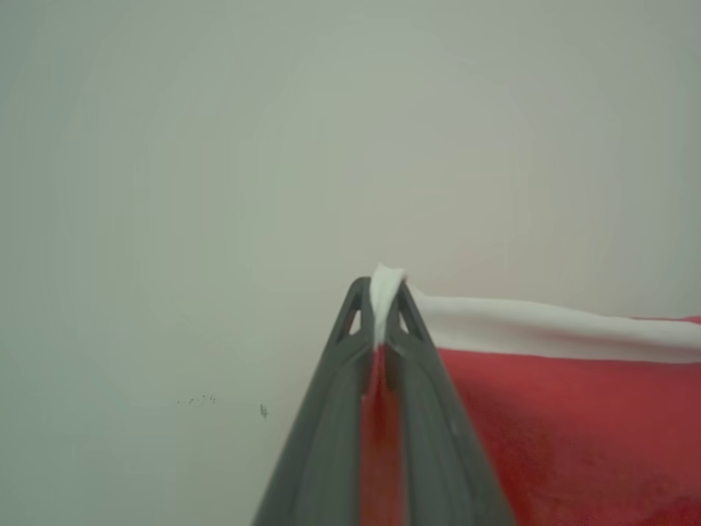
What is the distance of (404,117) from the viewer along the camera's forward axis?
0.930ft

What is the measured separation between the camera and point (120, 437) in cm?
19.9

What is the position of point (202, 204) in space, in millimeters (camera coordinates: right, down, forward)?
(-86, -34, 209)

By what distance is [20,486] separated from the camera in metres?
0.179

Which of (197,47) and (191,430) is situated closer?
(197,47)

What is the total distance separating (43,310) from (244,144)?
0.467ft

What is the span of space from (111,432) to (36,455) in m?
0.037

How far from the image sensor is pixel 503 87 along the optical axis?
0.292 metres

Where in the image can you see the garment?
[626, 424]

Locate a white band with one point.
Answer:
(553, 328)

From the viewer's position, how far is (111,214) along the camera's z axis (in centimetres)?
18.9

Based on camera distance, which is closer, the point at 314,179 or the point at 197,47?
the point at 197,47

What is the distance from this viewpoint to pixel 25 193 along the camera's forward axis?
6.92 inches

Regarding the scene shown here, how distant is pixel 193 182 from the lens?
8.00 inches

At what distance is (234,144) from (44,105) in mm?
92

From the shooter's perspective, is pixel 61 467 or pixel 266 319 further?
pixel 266 319

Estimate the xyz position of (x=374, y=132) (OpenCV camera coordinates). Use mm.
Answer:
(18, -101, 278)

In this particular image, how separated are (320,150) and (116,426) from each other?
21.8 centimetres

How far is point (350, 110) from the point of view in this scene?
271 mm
